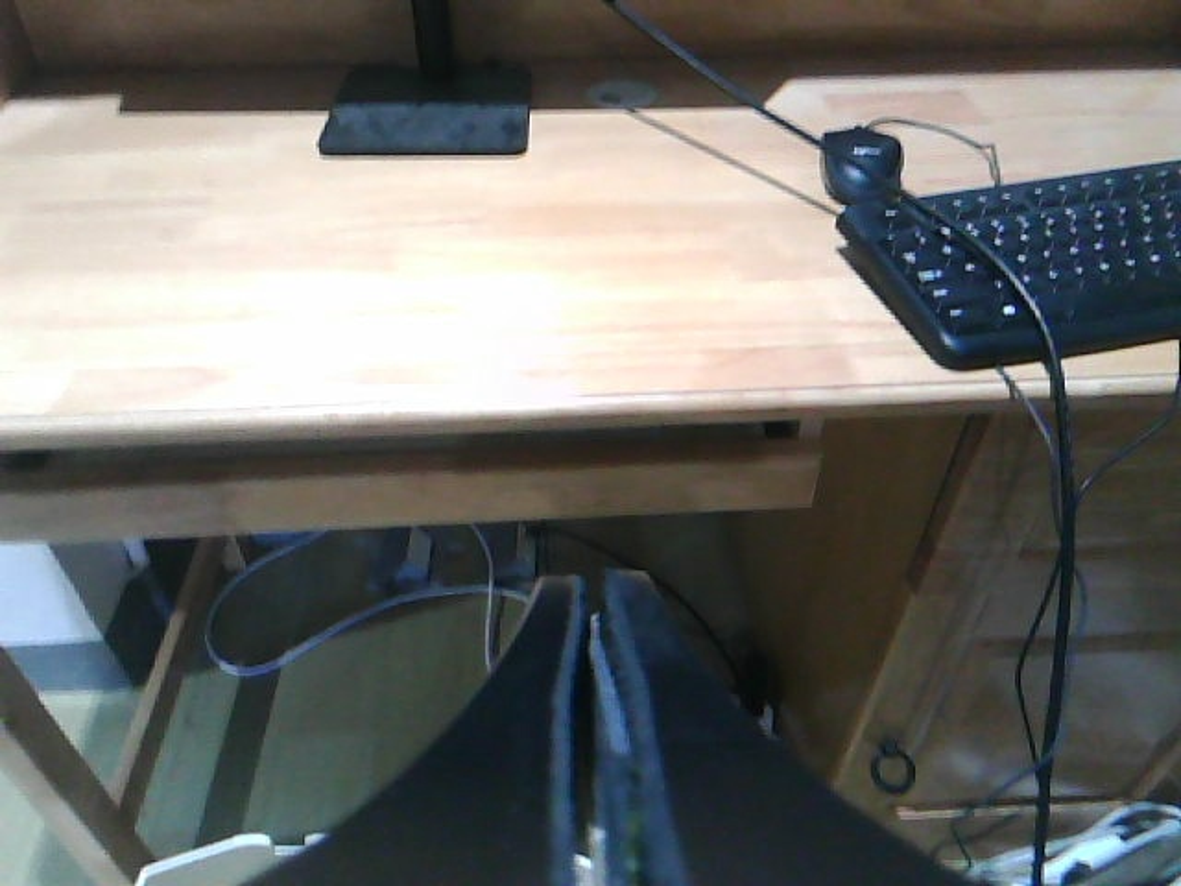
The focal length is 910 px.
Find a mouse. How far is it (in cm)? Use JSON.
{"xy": [875, 176], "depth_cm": 69.9}
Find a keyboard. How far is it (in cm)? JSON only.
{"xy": [1089, 240], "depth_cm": 62.1}
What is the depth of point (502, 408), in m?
0.541
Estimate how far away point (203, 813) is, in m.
1.146
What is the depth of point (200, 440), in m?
0.540
